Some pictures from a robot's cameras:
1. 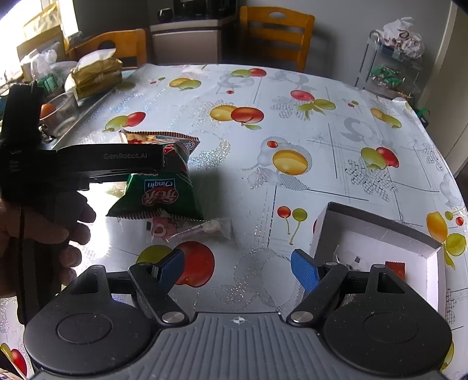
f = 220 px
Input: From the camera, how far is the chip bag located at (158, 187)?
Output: about 22.0cm
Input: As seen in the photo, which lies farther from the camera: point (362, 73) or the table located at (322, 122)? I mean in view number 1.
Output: point (362, 73)
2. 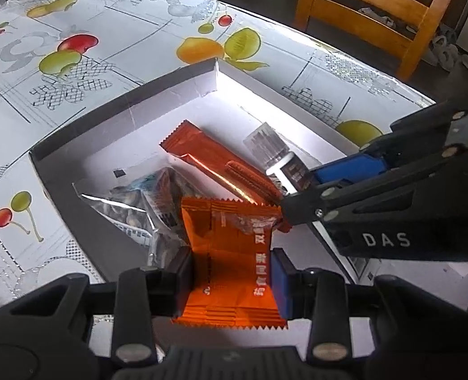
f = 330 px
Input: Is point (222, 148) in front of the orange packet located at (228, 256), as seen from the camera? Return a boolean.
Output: false
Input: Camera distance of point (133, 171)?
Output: about 23.8cm
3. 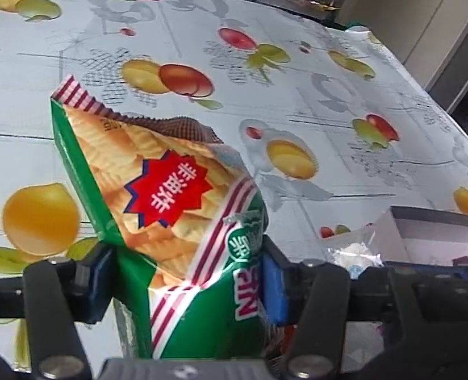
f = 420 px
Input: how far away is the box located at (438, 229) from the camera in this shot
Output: about 40.6cm
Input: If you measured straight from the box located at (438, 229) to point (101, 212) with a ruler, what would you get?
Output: about 38.2cm
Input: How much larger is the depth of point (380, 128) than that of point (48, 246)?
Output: about 29.5cm
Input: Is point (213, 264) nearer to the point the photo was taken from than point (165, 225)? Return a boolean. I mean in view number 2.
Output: true
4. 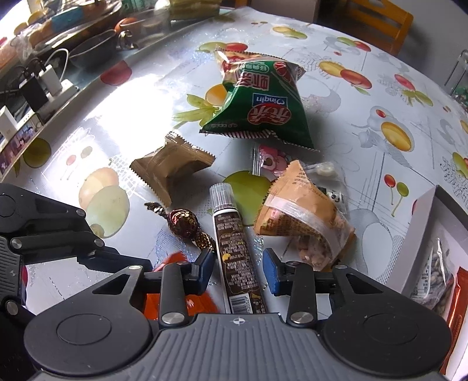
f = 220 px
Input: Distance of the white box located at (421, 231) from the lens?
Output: about 14.0cm
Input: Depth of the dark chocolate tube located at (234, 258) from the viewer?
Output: about 15.6cm
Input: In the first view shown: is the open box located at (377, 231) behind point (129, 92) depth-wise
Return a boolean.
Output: false
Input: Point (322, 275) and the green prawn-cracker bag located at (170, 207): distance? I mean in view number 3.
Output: about 4.9cm
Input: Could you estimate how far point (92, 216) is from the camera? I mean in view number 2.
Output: about 21.8cm
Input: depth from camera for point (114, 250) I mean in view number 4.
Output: about 14.1cm
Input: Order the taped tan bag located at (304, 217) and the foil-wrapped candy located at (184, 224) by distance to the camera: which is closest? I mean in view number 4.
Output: the taped tan bag
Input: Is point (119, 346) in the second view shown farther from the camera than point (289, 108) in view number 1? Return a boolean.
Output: false
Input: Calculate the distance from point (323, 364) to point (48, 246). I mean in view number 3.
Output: about 22.3cm
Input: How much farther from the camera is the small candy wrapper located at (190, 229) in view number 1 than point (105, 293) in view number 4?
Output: 17.3cm
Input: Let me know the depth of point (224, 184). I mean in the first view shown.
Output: about 29.1cm
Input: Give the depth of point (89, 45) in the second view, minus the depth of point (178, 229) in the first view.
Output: 12.4cm
